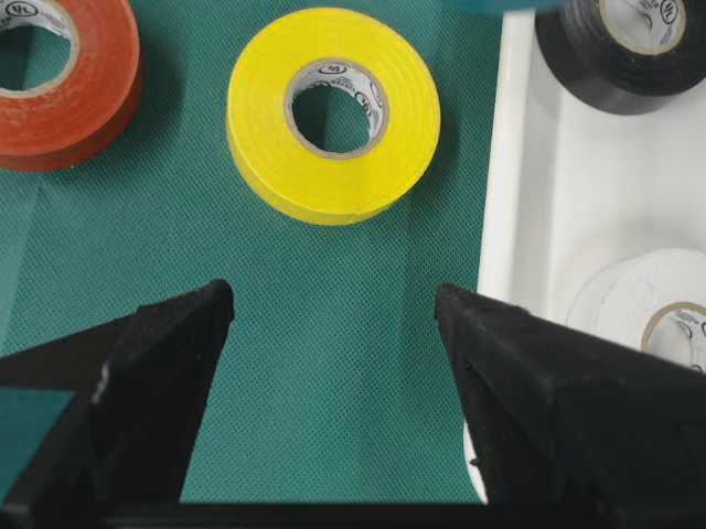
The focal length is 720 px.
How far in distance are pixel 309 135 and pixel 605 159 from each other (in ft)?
0.389

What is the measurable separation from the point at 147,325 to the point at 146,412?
0.056ft

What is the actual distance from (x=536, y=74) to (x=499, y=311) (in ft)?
0.616

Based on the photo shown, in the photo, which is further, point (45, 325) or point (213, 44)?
point (213, 44)

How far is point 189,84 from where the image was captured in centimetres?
25.8

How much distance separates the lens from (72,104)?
22.7cm

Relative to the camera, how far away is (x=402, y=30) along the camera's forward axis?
0.915 ft

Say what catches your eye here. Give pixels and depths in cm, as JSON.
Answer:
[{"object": "yellow roll", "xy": [334, 112], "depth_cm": 26.7}]

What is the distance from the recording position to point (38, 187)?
0.241 metres

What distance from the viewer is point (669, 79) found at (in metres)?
0.276

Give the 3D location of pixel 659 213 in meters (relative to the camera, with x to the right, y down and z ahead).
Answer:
(0.124, -0.024, 0.286)

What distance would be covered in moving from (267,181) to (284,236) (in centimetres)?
2.4

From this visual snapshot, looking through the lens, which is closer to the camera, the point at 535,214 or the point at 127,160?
the point at 127,160

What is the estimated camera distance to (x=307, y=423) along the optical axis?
0.244 m

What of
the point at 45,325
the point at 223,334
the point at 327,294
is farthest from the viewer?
the point at 327,294

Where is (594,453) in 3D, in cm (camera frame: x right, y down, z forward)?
(2.8, 2.0, 8.1)

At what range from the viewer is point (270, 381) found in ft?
0.801

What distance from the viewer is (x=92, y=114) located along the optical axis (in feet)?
0.748
